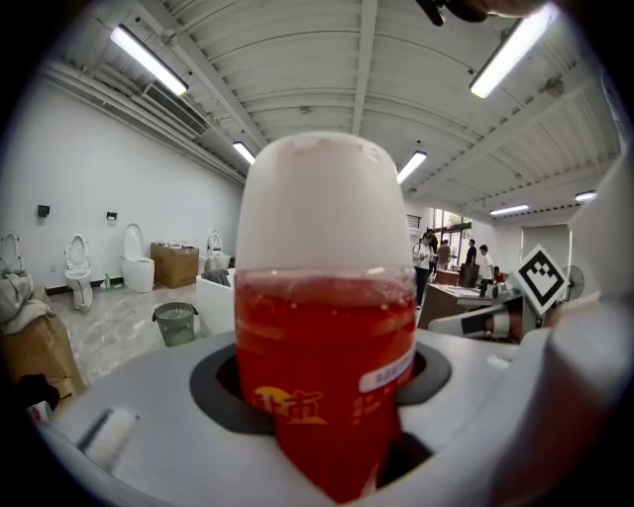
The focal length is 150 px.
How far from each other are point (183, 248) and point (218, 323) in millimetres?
1818

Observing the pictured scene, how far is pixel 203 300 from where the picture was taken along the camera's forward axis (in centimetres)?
110.8

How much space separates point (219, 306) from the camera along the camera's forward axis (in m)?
1.080

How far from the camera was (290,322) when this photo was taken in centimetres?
4.6

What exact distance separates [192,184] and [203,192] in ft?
1.165

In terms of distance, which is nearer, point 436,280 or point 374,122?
point 374,122

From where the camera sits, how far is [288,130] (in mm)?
2117

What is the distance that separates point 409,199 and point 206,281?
15.769 ft

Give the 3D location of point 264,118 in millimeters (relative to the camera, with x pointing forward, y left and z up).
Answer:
(1819, 876, 2132)

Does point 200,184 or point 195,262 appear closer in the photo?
point 195,262

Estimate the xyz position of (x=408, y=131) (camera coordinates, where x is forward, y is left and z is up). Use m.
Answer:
(1.630, -1.309, 1.773)

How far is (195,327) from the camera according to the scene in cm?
117.0

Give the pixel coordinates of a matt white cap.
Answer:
[322,199]

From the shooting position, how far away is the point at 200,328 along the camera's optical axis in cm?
114.4

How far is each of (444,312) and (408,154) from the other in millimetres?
2626

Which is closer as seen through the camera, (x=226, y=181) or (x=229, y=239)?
(x=226, y=181)

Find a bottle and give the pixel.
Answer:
(326, 365)

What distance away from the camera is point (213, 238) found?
335.6 centimetres

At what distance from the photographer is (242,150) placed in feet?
7.203
